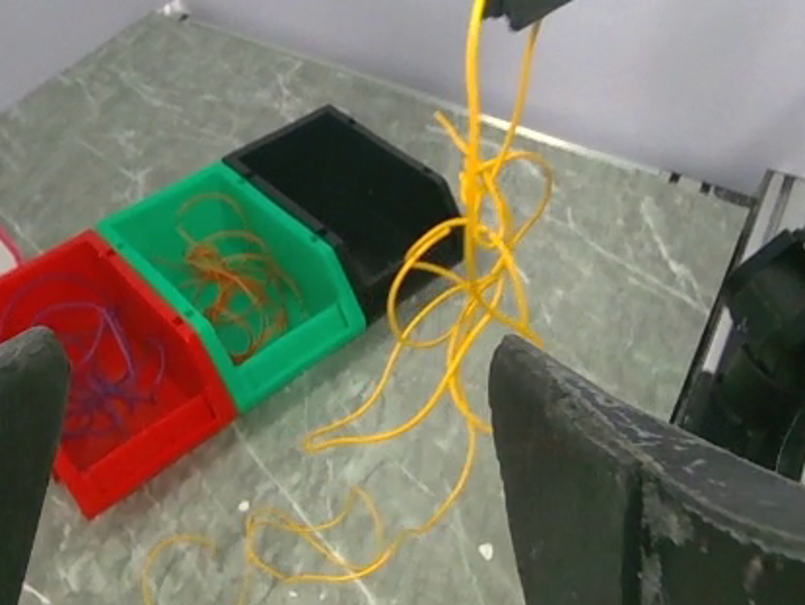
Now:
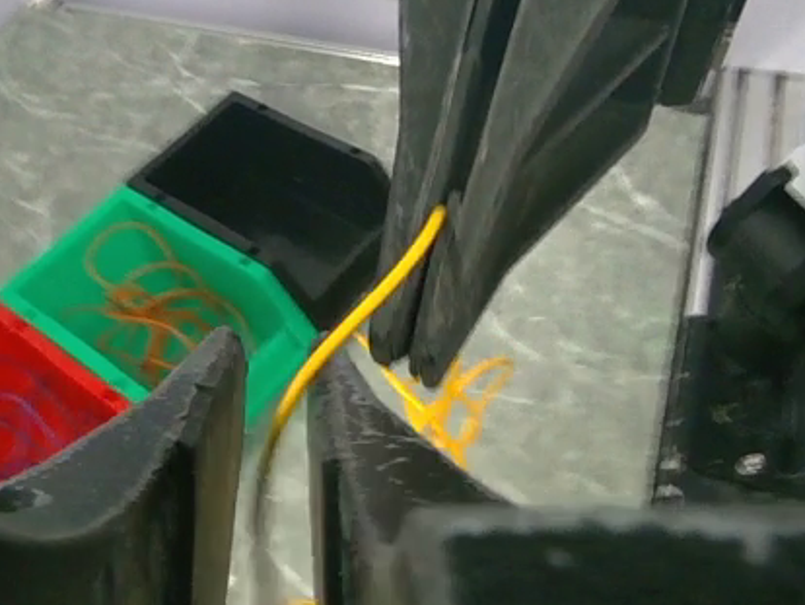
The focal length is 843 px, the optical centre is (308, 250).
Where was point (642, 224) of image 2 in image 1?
[673, 287]
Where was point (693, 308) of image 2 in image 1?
[704, 365]
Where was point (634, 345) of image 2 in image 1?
[647, 385]
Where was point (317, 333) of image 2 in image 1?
[365, 316]
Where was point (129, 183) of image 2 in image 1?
[224, 160]
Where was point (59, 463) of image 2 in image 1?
on the gripper
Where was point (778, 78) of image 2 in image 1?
out of view
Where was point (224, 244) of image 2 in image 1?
[298, 222]
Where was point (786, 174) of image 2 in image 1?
[804, 234]
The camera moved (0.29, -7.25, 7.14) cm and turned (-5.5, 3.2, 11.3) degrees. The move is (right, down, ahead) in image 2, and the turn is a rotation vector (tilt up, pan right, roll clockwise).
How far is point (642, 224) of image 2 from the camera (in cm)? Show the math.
Same point in image 1: (673, 287)
Lens distortion: small
Corrected for the turn = (673, 287) rotated by (5.5, -3.2, -11.3) degrees = (612, 140)
Parallax in y = 140 − 224 = -84 px
Pixels from centre = 140 − 250 = -110 px
Depth = (focal length × move down − pixels from centre × move ahead) ÷ parallax = (843 × (-7.25) − (-110) × 7.14) ÷ (-84) = (-6111.75 − (-785.4)) ÷ (-84) = -5326.35 ÷ (-84) = 63.4 cm
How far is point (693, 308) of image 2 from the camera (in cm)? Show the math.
Same point in image 1: (704, 365)
Lens distortion: small
Corrected for the turn = (704, 365) rotated by (5.5, -3.2, -11.3) degrees = (653, 209)
Parallax in y = 209 − 308 = -99 px
Pixels from centre = 209 − 250 = -41 px
Depth = (focal length × move down − pixels from centre × move ahead) ÷ parallax = (843 × (-7.25) − (-41) × 7.14) ÷ (-99) = (-6111.75 − (-292.74)) ÷ (-99) = -5819.01 ÷ (-99) = 58.8 cm
